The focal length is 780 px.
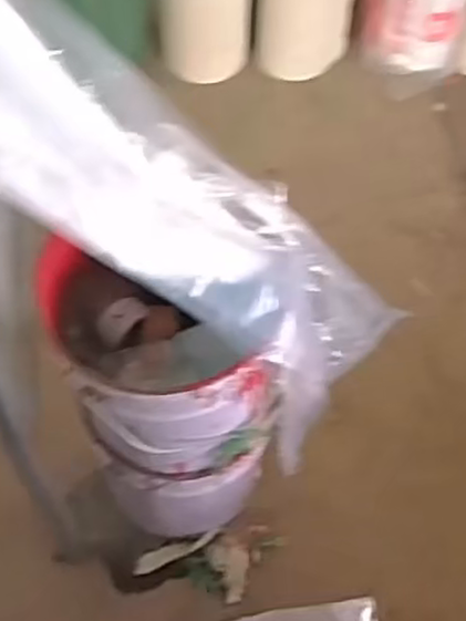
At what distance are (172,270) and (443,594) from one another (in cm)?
118.5

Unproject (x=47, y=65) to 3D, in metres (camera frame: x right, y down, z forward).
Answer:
(-0.182, -0.240, 0.753)

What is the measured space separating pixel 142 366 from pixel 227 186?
284 millimetres

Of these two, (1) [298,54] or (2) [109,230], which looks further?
(1) [298,54]

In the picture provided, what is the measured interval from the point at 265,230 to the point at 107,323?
1.103 ft

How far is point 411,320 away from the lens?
5.668 feet

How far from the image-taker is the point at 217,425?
3.250 ft

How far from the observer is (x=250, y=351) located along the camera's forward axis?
2.864 feet

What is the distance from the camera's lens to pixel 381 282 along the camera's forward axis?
175.8 centimetres

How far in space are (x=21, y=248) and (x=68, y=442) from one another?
1.202ft

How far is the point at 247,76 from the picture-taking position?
2007 mm

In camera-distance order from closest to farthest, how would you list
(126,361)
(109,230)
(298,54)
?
(109,230) → (126,361) → (298,54)

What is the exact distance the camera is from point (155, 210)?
0.808 meters

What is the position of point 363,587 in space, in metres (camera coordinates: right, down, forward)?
(0.281, 0.585, 1.718)

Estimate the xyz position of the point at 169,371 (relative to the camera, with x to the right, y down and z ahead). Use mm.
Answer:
(-83, 79, 1063)

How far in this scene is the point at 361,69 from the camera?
1.984m

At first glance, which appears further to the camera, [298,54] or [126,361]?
[298,54]

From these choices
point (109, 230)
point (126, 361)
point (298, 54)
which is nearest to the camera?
point (109, 230)

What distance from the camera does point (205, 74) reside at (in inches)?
78.36

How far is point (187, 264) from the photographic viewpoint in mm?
768

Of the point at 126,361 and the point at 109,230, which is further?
the point at 126,361

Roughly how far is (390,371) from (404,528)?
331mm

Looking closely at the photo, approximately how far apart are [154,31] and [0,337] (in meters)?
1.119
